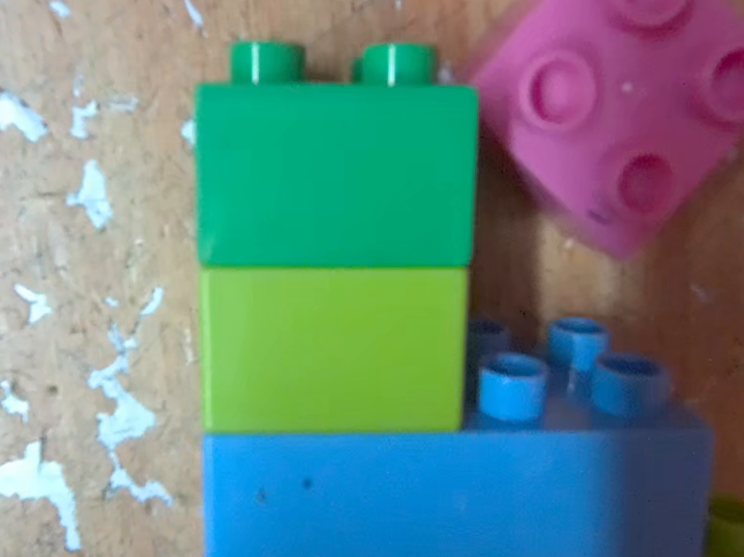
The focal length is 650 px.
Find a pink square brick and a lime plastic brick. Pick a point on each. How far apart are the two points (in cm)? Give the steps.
Pink square brick: pixel (625, 78), depth ≈ 8.6 cm
Lime plastic brick: pixel (328, 348), depth ≈ 7.7 cm
Gap across the image ≈ 5.0 cm
Depth gap = 8.6 − 7.7 = 0.9 cm
Distance = √(gap across the image² + depth gap²) = √(5.0² + 0.9²) = 5.1 cm
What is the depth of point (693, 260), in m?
0.109
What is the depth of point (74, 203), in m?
0.104
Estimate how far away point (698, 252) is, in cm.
10.9
